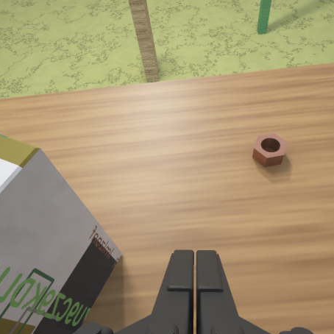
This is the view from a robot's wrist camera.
The lateral and vertical move bringing the gripper in line with the nut is 5.2 cm right and 4.7 cm up.
The forward distance from the fingertips along the tool axis to the nut is 9.5 cm.
